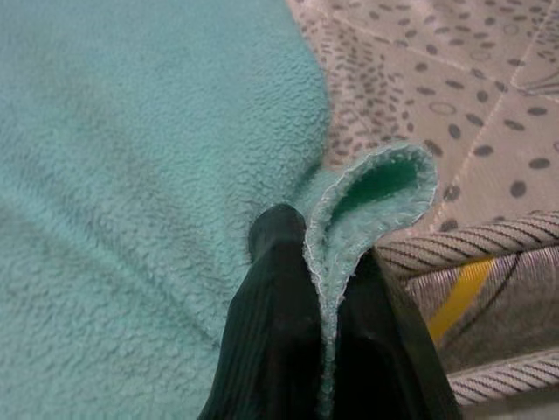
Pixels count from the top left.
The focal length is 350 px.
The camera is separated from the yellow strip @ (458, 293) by 4.7in.
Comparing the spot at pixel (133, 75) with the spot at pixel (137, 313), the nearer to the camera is the spot at pixel (137, 313).
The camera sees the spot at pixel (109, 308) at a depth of 3.4in.
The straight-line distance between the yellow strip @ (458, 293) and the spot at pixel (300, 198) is 2.5in.
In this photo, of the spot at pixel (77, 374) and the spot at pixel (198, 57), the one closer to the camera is the spot at pixel (77, 374).
